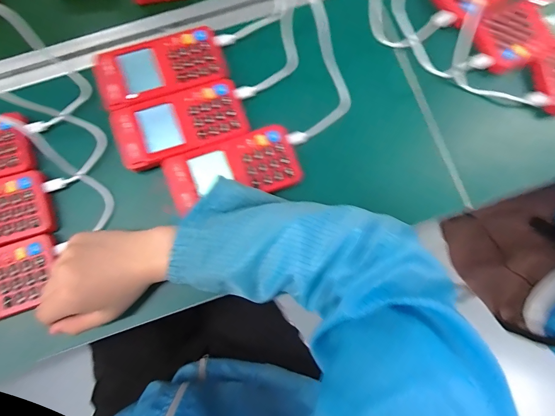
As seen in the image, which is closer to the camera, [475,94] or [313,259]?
[313,259]

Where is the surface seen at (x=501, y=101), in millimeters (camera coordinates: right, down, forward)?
(260, -124, 408)

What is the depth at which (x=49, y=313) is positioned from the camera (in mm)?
273

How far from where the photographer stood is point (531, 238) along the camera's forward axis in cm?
60.3

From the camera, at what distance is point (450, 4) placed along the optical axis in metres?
0.41

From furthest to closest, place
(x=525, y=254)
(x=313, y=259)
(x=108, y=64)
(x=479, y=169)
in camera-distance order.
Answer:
1. (x=525, y=254)
2. (x=479, y=169)
3. (x=108, y=64)
4. (x=313, y=259)

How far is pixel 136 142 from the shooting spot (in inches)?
13.17

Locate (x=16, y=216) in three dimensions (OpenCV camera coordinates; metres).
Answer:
(-0.266, 0.008, 0.310)

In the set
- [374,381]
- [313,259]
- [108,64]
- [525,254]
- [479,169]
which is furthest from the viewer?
[525,254]

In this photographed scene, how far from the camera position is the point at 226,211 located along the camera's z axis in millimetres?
319

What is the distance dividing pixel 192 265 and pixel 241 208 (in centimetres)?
7.3

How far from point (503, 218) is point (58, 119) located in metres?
0.72

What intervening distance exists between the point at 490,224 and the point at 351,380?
21.86 inches

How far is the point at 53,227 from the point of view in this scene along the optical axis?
12.69 inches

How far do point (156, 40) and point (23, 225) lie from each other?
245 millimetres

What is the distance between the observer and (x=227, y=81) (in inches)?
14.18

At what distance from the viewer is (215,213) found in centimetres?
31.7

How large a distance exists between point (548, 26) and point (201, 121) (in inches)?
16.25

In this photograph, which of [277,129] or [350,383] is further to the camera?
[277,129]

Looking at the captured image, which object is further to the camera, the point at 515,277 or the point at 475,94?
the point at 515,277

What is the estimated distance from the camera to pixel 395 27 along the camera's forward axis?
39.6 cm

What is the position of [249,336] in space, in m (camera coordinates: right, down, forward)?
(-0.048, 0.208, 0.529)

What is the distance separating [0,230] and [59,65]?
0.20 meters
